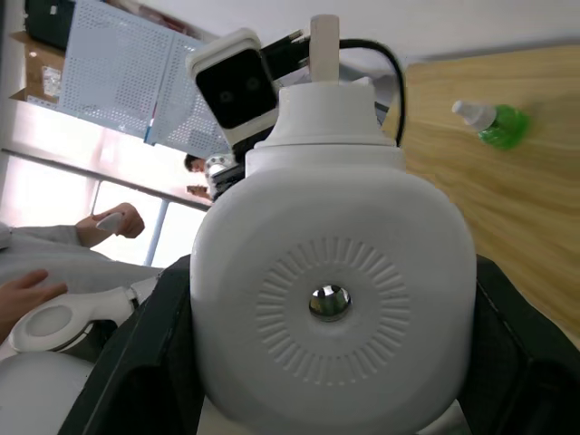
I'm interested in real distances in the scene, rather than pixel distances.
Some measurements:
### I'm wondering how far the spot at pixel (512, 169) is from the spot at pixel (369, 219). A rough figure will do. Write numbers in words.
thirty-eight centimetres

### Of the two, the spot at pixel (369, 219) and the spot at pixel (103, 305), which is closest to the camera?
the spot at pixel (369, 219)

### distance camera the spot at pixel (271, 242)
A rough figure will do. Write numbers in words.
seven centimetres

